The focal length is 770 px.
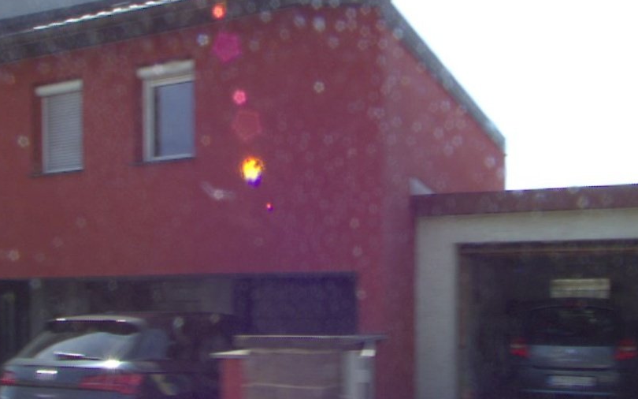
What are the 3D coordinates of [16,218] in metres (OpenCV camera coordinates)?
(-4.17, 0.25, 10.58)

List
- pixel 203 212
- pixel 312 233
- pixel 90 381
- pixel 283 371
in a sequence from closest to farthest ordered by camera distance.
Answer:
pixel 283 371, pixel 90 381, pixel 312 233, pixel 203 212

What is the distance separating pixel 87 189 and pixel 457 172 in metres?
5.20

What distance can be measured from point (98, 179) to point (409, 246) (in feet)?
13.4

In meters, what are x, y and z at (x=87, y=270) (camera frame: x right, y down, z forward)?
(-3.01, 0.89, 9.94)

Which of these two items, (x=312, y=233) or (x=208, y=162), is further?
(x=208, y=162)

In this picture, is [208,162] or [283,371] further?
[208,162]

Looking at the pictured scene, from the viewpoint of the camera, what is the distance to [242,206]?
8997 mm

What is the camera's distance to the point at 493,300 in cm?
1287

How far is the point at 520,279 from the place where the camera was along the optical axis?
574 inches

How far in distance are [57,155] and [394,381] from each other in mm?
5550

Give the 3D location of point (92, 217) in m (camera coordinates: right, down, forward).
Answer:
(-2.92, 0.22, 9.96)

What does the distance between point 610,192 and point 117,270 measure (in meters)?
5.86

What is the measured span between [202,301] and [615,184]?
5.85 m

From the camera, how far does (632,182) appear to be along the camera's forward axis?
821 cm

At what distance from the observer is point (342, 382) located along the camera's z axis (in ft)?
16.9

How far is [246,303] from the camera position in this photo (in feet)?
37.3

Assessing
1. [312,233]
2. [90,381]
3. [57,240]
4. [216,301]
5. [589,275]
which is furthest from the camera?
[589,275]

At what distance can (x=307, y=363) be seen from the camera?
16.4 feet

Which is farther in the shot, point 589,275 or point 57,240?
point 589,275

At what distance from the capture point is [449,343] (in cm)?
917

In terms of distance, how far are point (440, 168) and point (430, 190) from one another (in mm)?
762

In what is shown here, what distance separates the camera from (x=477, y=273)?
37.8 ft
